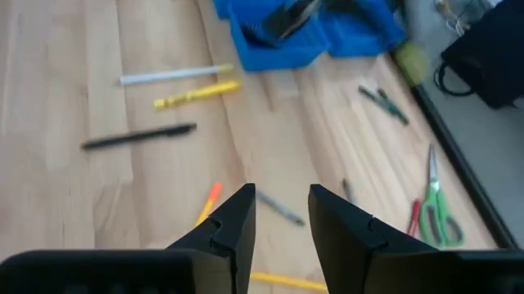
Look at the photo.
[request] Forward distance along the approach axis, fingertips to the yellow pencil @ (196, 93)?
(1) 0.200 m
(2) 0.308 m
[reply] (2)
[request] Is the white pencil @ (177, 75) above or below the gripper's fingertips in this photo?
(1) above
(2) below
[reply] (1)
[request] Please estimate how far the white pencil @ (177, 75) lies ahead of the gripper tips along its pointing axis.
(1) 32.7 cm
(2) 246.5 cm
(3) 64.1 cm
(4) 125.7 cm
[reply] (1)
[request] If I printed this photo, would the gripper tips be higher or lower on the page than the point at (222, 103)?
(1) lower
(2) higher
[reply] (1)
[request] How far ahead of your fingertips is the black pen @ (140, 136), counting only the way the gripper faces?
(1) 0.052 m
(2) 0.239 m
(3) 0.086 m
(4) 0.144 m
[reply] (2)
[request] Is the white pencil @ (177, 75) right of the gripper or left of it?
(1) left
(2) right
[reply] (1)
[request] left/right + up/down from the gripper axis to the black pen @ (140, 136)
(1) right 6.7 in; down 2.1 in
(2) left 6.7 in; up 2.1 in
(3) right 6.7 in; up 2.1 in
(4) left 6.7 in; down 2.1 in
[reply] (4)
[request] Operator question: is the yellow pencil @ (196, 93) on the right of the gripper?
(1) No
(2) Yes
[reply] (1)
